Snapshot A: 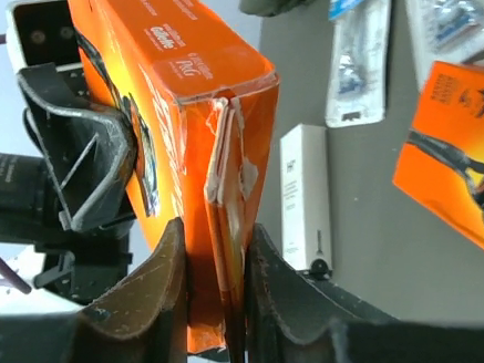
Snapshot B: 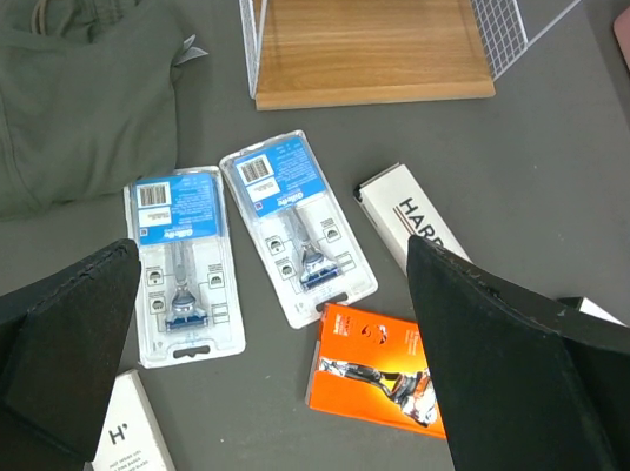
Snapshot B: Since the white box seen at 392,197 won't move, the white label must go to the right in the image to meet it.
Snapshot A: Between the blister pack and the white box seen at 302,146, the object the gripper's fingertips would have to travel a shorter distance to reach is the blister pack.
